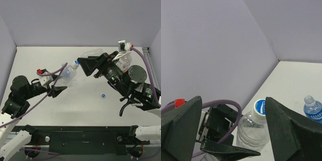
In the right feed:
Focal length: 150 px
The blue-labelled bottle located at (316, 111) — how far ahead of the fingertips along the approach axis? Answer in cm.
13.5cm or so.
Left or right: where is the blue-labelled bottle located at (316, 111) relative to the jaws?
Should be right.
